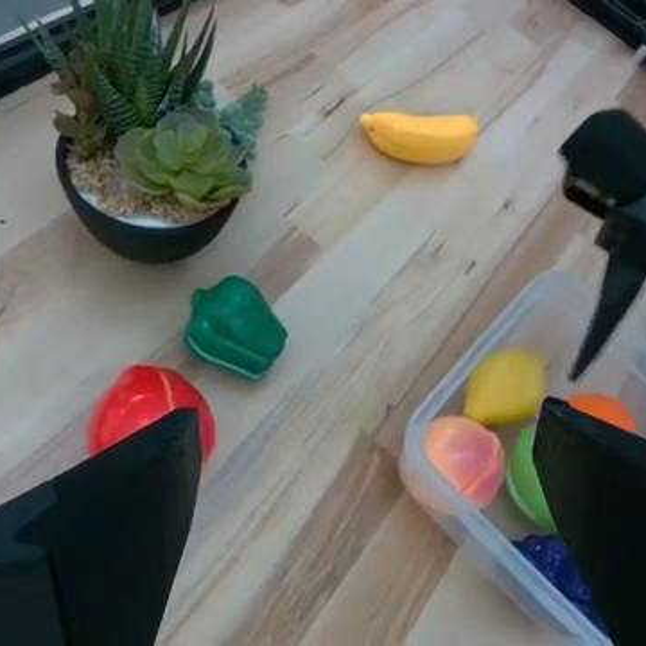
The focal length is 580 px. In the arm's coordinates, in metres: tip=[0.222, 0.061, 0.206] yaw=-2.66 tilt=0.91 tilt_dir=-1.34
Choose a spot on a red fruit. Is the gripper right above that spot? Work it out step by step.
Red fruit: pixel (151, 392)
Spot straight below the gripper: (202, 573)
Gap right in the picture: about -0.038 m
Gap up in the picture: about 0.073 m
Picture right, in the arm's axes = (cos(yaw), sin(yaw)) = (cos(-2.66), sin(-2.66)) = (-0.886, -0.463)
Picture up, in the arm's axes = (-sin(yaw), cos(yaw)) = (0.463, -0.886)
Move = gap right * picture right + gap up * picture up = -0.038 * (-0.886, -0.463) + 0.073 * (0.463, -0.886) = (0.067, -0.047) m
Goal = tip + move = (0.222, 0.061) + (0.067, -0.047) = (0.289, 0.014) m
Length of the move = sqrt(0.067^2 + (-0.047)^2) = 0.082 m
Lined up (within 0.02 m)? 0.082 >= 0.02, so no
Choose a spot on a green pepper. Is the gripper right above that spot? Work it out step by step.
Green pepper: pixel (235, 331)
Spot straight below the gripper: (202, 573)
Gap right in the picture: about 0.001 m
Gap up in the picture: about 0.116 m
Picture right, in the arm's axes = (cos(yaw), sin(yaw)) = (cos(-2.66), sin(-2.66)) = (-0.886, -0.463)
Picture up, in the arm's axes = (-sin(yaw), cos(yaw)) = (0.463, -0.886)
Move = gap right * picture right + gap up * picture up = 0.001 * (-0.886, -0.463) + 0.116 * (0.463, -0.886) = (0.053, -0.103) m
Goal = tip + move = (0.222, 0.061) + (0.053, -0.103) = (0.275, -0.042) m
Length of the move = sqrt(0.053^2 + (-0.103)^2) = 0.116 m
Lined up (within 0.02 m)? 0.116 >= 0.02, so no
